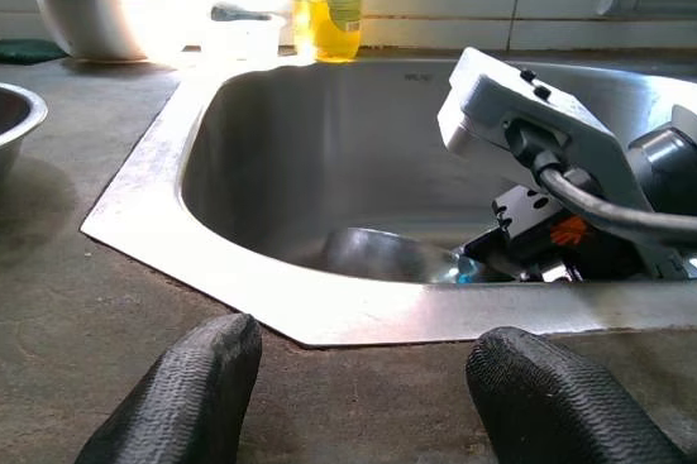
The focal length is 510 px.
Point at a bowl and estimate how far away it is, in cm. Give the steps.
Position in the image: (118, 27)
Edge pixels: (47, 27), (184, 25)
Span in pixels = √((184 − 47)² + (27 − 25)²) = 137 px
Real span ≈ 11.6 cm
Depth = focal length × real span / span in pixels = 510 × 11.6 / 137 = 43.2 cm
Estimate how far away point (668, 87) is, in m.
0.469
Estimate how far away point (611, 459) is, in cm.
6.2
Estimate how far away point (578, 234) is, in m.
0.186
